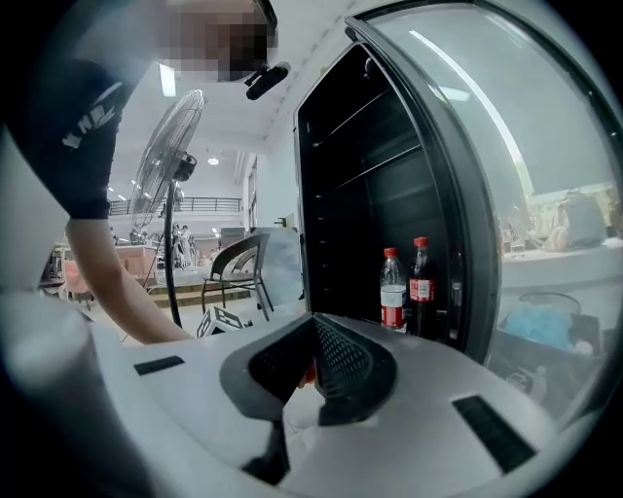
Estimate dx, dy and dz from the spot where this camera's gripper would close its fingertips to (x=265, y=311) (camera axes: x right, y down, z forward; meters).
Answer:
(-0.352, 0.447, 0.873)

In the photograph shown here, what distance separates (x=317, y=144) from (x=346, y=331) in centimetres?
56.2

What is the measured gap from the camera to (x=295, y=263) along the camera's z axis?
5.402 ft

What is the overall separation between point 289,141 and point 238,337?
2499 mm

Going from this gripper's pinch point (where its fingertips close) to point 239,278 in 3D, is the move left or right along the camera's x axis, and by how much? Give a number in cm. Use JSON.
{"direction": "left", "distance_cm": 50.5}

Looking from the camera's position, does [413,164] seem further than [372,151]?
No

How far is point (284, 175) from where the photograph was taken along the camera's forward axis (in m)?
2.103

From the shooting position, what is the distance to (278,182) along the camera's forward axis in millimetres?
2338

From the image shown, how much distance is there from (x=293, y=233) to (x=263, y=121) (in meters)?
2.544

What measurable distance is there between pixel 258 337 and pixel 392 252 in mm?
352

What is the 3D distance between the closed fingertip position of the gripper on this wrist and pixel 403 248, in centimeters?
49.5

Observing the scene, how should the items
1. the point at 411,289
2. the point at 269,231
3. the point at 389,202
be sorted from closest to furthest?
the point at 411,289, the point at 389,202, the point at 269,231

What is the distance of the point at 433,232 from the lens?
38.5 cm

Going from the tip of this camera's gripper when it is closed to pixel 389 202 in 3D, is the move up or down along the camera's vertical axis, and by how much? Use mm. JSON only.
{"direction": "up", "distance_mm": 208}

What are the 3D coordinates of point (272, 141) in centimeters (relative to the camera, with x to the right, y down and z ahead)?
(-91.0, -219.7, 270.5)

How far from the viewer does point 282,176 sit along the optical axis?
218.7 cm

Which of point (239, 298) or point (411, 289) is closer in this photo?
point (411, 289)

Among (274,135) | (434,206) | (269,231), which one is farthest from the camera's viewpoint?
(274,135)

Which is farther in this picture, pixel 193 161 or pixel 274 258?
pixel 274 258

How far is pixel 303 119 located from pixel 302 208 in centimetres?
36.3

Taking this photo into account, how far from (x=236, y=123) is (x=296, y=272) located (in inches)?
122.01

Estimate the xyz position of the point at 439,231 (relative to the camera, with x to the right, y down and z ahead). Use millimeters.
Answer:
(387, -35, 369)

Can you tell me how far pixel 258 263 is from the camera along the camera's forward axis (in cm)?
102.6

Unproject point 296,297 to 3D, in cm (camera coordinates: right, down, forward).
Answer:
(-20.7, 62.2, 162.0)

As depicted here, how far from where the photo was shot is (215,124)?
6.747ft

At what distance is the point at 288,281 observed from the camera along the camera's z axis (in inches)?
62.57

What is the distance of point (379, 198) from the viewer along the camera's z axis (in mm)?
543
